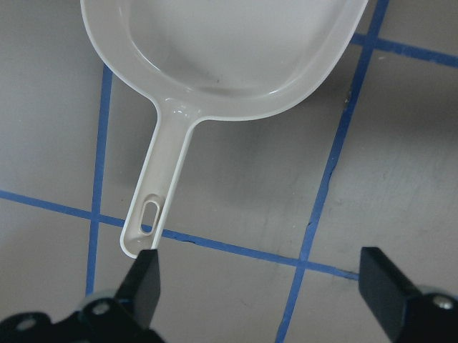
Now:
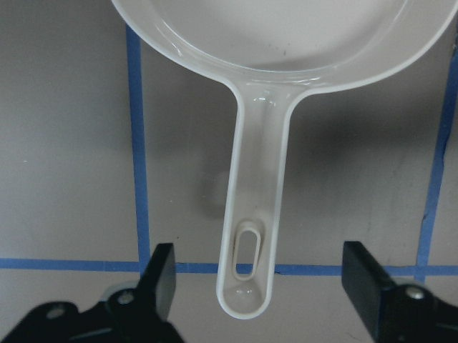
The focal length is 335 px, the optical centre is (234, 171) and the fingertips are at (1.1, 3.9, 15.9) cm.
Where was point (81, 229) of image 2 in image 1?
[52, 178]
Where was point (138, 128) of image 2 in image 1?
[104, 113]
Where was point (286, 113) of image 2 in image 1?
[188, 129]
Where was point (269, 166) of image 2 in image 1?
[171, 163]
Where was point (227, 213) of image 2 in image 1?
[137, 186]
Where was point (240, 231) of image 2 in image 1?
[146, 202]
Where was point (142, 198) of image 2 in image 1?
[100, 165]
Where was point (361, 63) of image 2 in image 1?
[270, 100]
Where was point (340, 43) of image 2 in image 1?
[259, 82]
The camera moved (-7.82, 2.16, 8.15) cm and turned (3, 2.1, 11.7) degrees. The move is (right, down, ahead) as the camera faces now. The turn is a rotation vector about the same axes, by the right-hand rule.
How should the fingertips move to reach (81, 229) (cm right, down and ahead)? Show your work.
Match in image 1: (52, 178)
Lens distortion: small
Corrected for the turn = (52, 178) rotated by (-3, -2.1, -11.7) degrees = (42, 235)
Parallax in x = 42 - 81 = -39 px
Pixels from centre = 42 - 234 = -192 px
Depth = (focal length * move right - pixels from centre * move ahead) / parallax = (335 * (-7.82) - (-192) * 8.15) / (-39) = (-2619.7 - (-1564.8)) / (-39) = -1054.9 / (-39) = 27.0 cm
Right of the camera = (x - centre x) * depth / focal length = (81 - 234) * 27.0 / 335 = -12.3 cm
Down from the camera = (y - centre y) * depth / focal length = (229 - 171) * 27.0 / 335 = 4.7 cm
Offset = (right, down, depth) - fingertips = (-12.3, 4.7, 27.0) - (1.1, 3.9, 15.9) = (-13.4, 0.8, 11.1) cm
Is that point where the fingertips would close? no
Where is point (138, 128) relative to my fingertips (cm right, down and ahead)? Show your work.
Match in image 1: (104, 113)
Lens distortion: small
Corrected for the turn = (104, 113) rotated by (-3, -2.1, -11.7) degrees = (83, 159)
Parallax in x = 83 - 138 = -55 px
Pixels from centre = 83 - 234 = -151 px
Depth = (focal length * move right - pixels from centre * move ahead) / parallax = (335 * (-7.82) - (-151) * 8.15) / (-55) = (-2619.7 - (-1230.65)) / (-55) = -1389.05 / (-55) = 25.3 cm
Right of the camera = (x - centre x) * depth / focal length = (138 - 234) * 25.3 / 335 = -7.3 cm
Down from the camera = (y - centre y) * depth / focal length = (128 - 171) * 25.3 / 335 = -3.2 cm
Offset = (right, down, depth) - fingertips = (-7.3, -3.2, 25.3) - (1.1, 3.9, 15.9) = (-8.4, -7.1, 9.4) cm
Is that point where the fingertips would close? no
